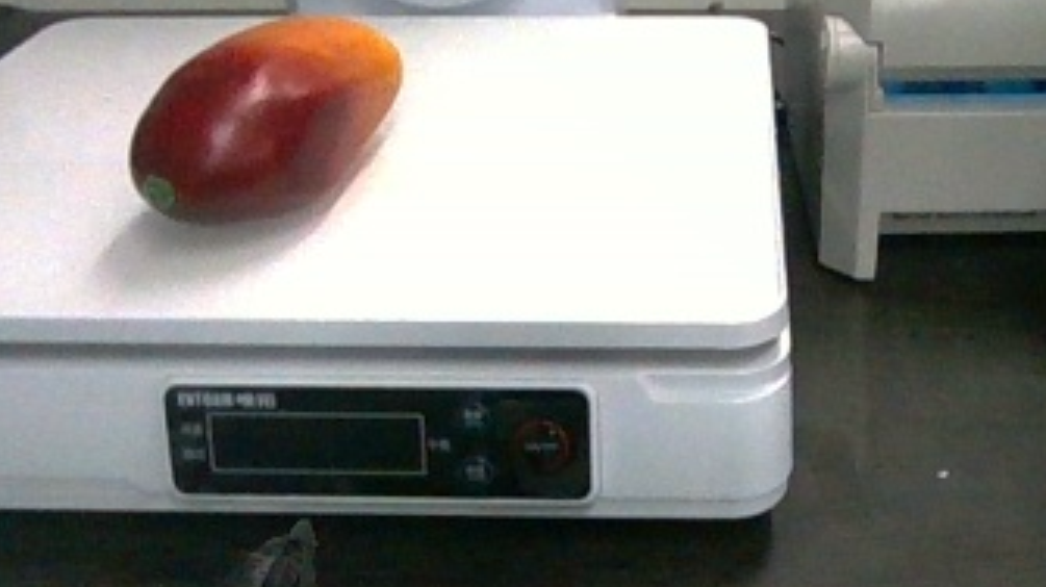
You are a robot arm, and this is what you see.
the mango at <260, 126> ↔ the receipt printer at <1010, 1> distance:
28.8 centimeters
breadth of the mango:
6.3 centimeters
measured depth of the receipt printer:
50.1 centimeters
